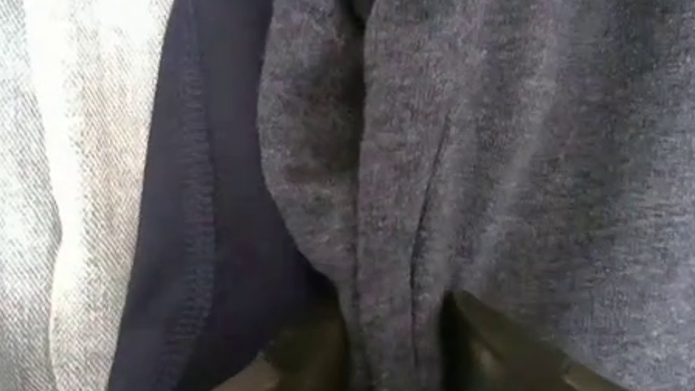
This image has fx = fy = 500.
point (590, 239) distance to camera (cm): 11.3
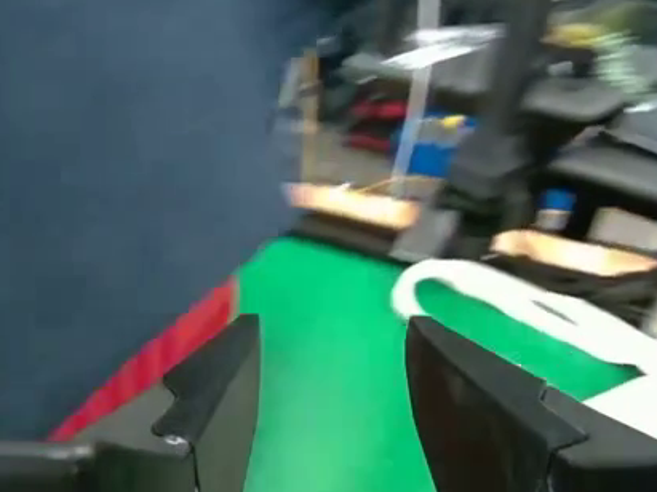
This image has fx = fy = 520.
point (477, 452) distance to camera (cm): 7.6
